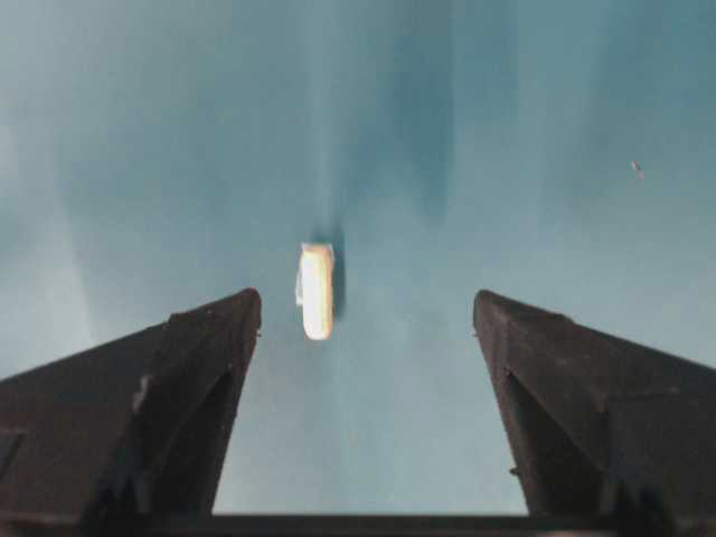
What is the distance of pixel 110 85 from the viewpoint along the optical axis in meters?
0.17

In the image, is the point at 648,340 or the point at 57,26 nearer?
the point at 57,26

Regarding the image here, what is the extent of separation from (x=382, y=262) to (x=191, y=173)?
0.172 ft

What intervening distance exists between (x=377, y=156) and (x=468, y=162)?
22mm

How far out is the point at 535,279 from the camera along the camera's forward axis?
18.6 cm

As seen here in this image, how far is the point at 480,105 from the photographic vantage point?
17.3cm

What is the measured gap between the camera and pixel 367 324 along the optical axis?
192mm

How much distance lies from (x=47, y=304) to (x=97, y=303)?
0.044 feet

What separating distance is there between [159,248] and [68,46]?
52mm

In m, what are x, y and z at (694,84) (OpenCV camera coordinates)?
(0.079, -0.045, 0.169)

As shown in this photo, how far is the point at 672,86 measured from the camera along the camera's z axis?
16.9 centimetres

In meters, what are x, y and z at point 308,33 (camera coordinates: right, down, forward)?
(-0.010, -0.057, 0.168)

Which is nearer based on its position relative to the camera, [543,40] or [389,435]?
[543,40]

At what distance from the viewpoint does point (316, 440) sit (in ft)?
0.67

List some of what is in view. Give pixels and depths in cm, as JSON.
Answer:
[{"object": "cream-white rod", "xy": [318, 291], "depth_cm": 18.4}]

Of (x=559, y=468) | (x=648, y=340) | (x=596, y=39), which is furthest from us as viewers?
(x=648, y=340)

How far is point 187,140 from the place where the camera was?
0.581ft

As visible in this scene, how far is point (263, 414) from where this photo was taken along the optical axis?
0.20 m
